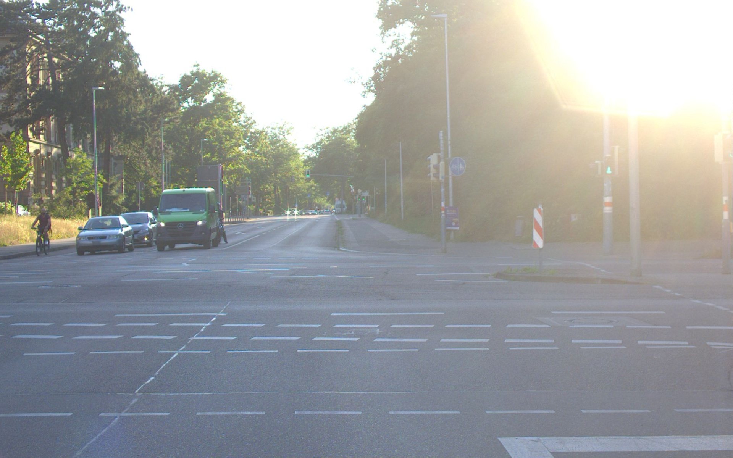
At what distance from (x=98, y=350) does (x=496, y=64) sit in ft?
136

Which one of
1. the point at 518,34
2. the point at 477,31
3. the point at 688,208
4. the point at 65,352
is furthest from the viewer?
the point at 477,31

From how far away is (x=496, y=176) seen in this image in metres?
49.0

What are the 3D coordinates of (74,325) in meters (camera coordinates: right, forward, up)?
(-3.75, 16.93, -1.30)

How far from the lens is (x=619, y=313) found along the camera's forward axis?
58.2 ft

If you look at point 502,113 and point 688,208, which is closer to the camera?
point 688,208

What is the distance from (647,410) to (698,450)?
1495 millimetres

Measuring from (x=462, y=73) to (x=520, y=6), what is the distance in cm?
449

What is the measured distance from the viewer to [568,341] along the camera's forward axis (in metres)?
14.4

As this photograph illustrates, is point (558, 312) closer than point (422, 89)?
Yes

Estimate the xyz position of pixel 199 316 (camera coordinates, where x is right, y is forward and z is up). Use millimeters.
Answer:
(-2245, 17847, -1255)

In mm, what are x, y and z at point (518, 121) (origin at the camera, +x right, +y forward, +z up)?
(5734, 48518, 3804)

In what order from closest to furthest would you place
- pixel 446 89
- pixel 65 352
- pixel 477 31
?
1. pixel 65 352
2. pixel 477 31
3. pixel 446 89

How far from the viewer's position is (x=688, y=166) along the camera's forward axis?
49638mm

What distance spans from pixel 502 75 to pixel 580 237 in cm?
622

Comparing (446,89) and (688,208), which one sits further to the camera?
(446,89)

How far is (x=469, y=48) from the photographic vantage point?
57.3 meters

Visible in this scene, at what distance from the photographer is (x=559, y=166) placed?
46.4 meters

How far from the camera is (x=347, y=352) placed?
13471 mm

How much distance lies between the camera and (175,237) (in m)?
48.1

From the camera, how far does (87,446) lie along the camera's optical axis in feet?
27.1

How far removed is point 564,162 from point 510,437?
38.5 m

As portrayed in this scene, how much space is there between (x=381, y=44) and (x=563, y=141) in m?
13.7
